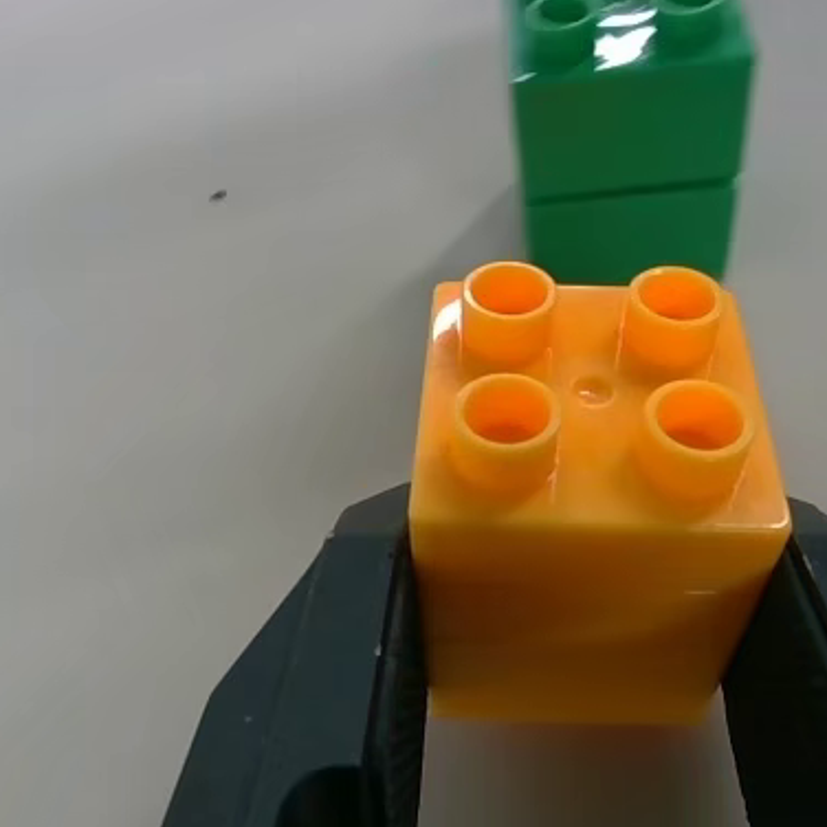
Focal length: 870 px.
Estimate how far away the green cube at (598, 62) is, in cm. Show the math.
Actual span ≈ 3.1 cm
Edge pixels: (513, 71), (752, 48)
Span in pixels = √((752 − 513)² + (71 − 48)²) = 240 px
Distance from the camera = focal length × actual span ÷ span in pixels = 870 × 3.1 ÷ 240 = 11.2 cm
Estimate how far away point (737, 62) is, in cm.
11.2
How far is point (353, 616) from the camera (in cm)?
6.8
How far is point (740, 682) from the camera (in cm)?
8.3
